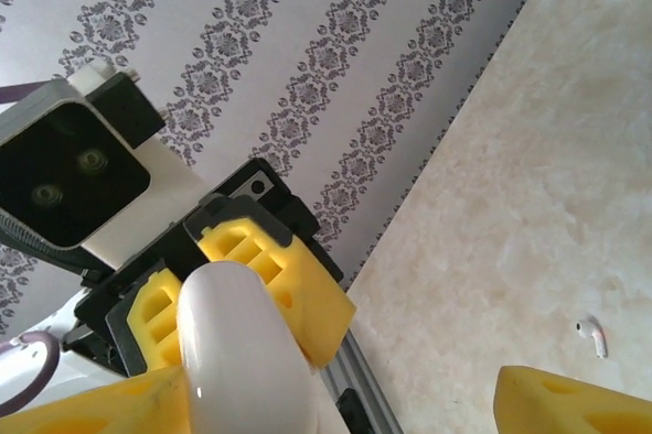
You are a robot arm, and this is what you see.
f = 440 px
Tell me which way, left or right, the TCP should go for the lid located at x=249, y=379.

Left

